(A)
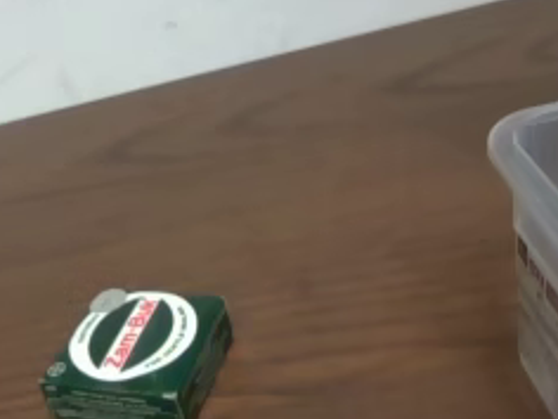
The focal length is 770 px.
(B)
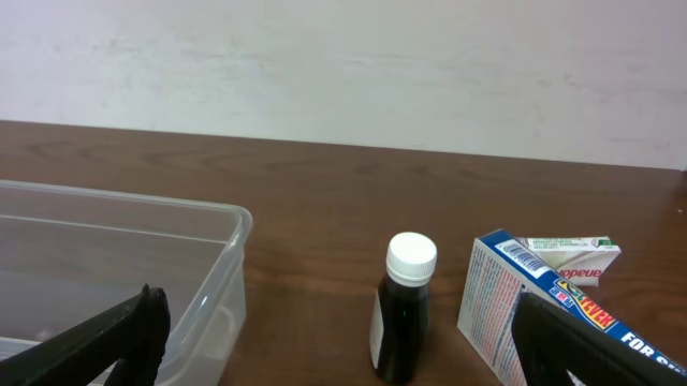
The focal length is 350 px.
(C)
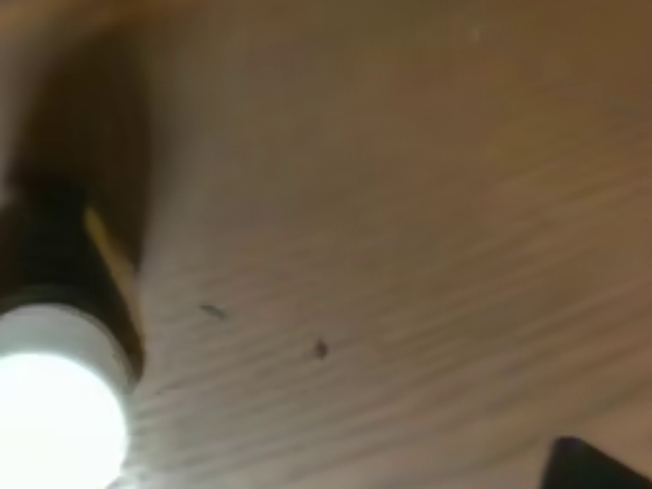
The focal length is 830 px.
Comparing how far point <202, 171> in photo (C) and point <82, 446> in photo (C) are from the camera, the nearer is point <82, 446> in photo (C).
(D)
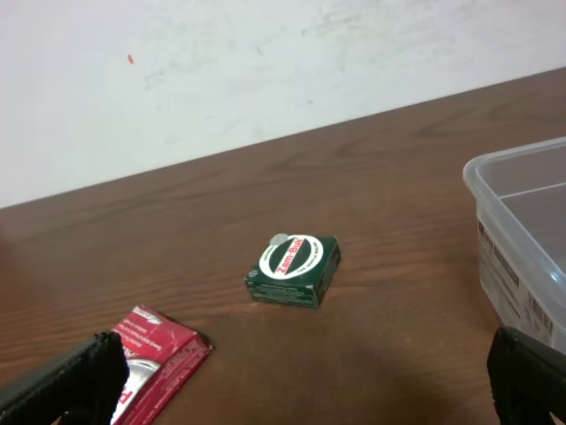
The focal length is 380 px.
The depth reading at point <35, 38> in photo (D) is 53 centimeters.
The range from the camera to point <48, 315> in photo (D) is 40 centimeters.
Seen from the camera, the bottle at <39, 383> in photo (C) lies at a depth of 12 centimeters.
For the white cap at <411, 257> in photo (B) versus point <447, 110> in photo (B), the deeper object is point <447, 110> in photo (B).
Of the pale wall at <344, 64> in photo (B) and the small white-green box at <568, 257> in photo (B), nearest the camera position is the small white-green box.
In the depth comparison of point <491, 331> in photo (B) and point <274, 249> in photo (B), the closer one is point <491, 331> in photo (B).
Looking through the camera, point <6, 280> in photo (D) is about 47 centimeters away.
